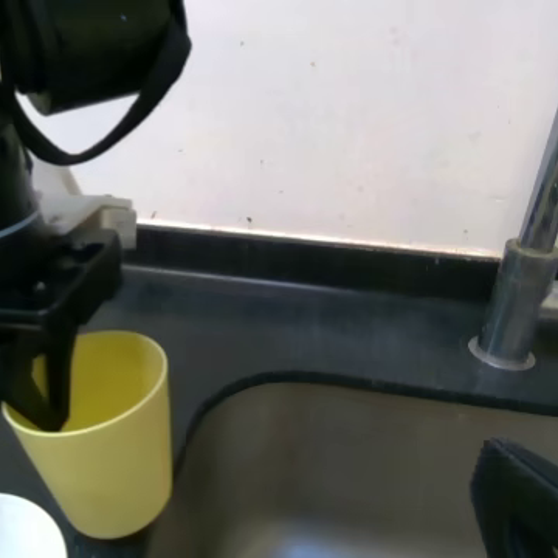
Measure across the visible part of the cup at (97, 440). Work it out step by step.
Actual size ≈ 6.7 cm
Endpoints: (41, 476), (168, 396)
Size in pixels = √((168 - 41)² + (476 - 396)²) = 150 px
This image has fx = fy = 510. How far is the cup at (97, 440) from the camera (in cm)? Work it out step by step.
Depth = focal length × actual size / size in pixels = 510 × 6.7 / 150 = 22.8 cm
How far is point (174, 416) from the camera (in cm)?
33.8
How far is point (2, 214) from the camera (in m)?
0.19
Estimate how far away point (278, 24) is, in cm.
41.4
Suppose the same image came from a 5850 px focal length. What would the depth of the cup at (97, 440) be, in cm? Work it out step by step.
Depth = focal length × actual size / size in pixels = 5850 × 6.7 / 150 = 261.3 cm
